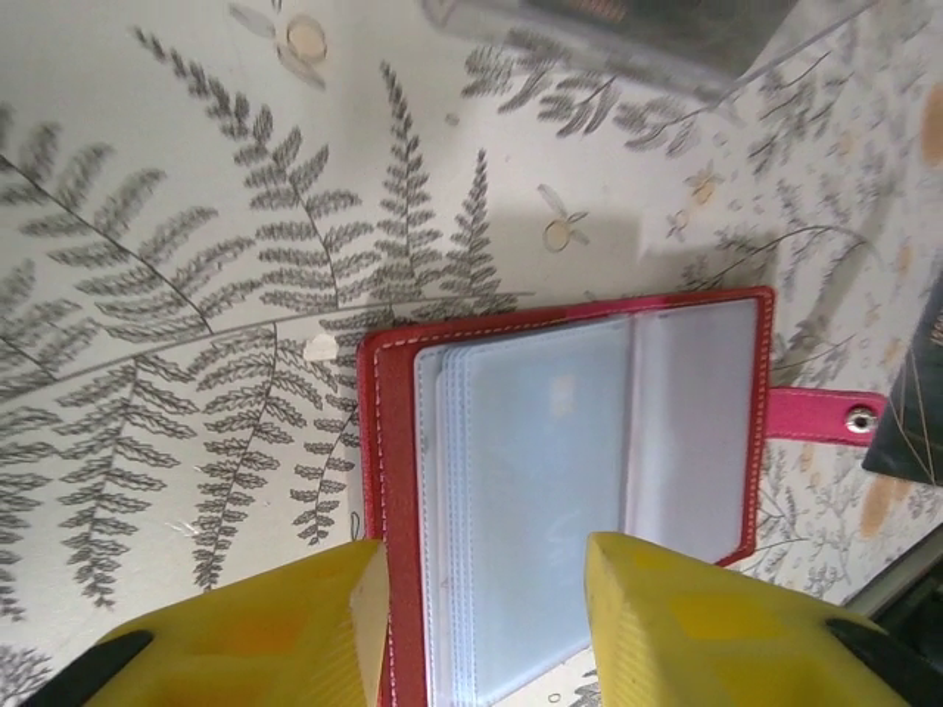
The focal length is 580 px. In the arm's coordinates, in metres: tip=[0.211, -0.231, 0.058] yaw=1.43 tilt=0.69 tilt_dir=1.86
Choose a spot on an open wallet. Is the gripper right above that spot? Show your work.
Open wallet: pixel (380, 442)
Going straight down, the gripper lands at: (381, 491)
Offset right in the image ≈ 0.001 m
Offset up in the image ≈ 0.010 m
Image right, in the arm's axes = (cos(yaw), sin(yaw)) = (cos(1.43), sin(1.43)) = (0.140, 0.990)
Image up, in the arm's axes = (-sin(yaw), cos(yaw)) = (-0.990, 0.140)
Move = offset right × image right + offset up × image up = 0.001 × (0.140, 0.990) + 0.010 × (-0.990, 0.140) = (-0.010, 0.002) m
New position = tip + move = (0.211, -0.231) + (-0.010, 0.002) = (0.201, -0.229) m
Length of the move = √((-0.010)² + 0.002²) = 0.010 m
Lined up (within 0.02 m)? 0.010 < 0.02, so yes
